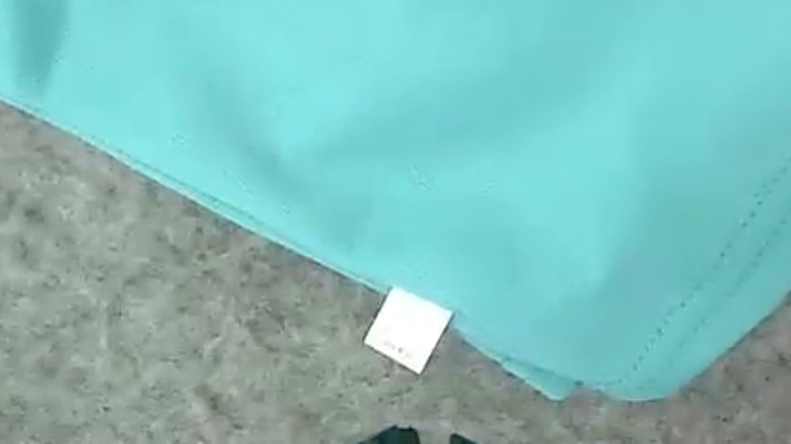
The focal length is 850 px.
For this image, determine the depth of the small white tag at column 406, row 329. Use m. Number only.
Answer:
0.202
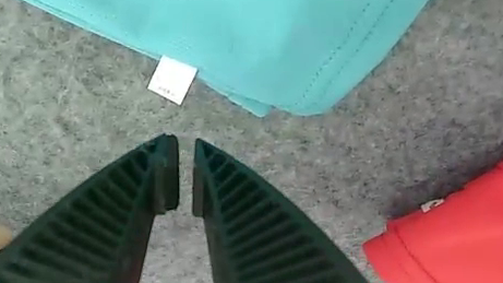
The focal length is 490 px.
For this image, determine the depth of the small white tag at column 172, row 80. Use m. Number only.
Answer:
0.202
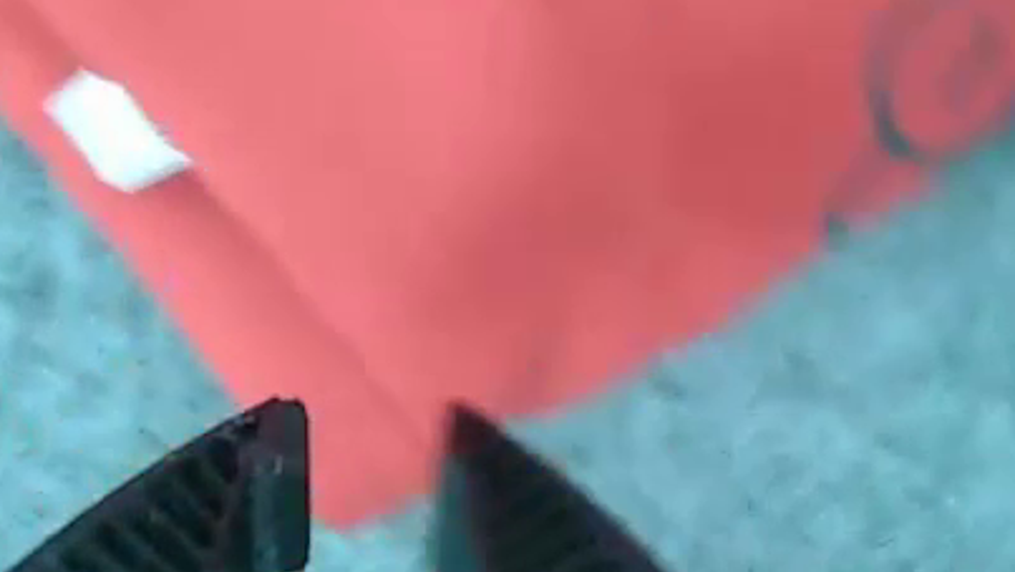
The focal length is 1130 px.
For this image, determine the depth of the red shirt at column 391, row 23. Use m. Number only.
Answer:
0.170
